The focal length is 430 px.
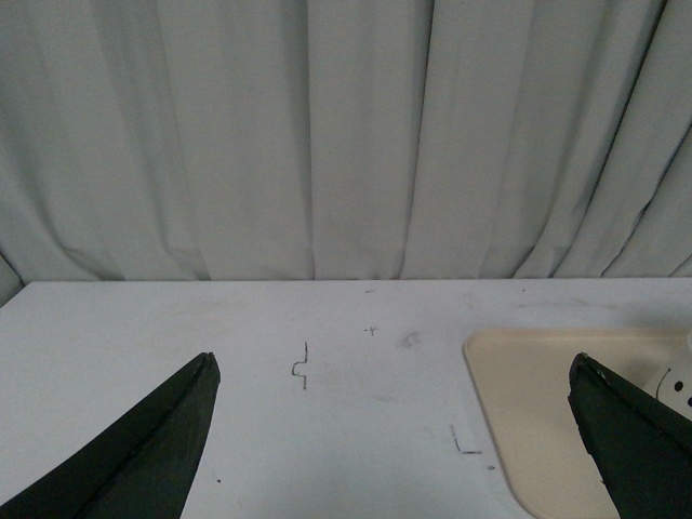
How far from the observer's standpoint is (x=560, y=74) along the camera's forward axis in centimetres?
44.1

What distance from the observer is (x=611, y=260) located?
58.5 centimetres

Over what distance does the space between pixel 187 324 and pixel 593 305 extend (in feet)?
1.672

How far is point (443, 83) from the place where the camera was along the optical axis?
0.425m

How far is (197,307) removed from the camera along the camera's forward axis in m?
0.541

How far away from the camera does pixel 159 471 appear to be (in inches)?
2.96

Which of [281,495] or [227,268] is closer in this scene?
[281,495]

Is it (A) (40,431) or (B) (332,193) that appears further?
(B) (332,193)

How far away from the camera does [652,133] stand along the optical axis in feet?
1.531

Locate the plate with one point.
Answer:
[541, 399]

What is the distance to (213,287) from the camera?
58.2 cm

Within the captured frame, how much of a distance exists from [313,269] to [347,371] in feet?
0.562

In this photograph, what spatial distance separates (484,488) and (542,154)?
0.360 metres

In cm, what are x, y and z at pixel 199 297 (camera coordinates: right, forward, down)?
(-19.0, 56.0, 4.2)

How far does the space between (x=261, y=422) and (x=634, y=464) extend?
0.354 m

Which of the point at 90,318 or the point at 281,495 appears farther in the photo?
the point at 90,318

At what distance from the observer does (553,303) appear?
0.555 meters

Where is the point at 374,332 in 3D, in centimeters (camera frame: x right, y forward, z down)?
(3.4, 50.2, 7.7)
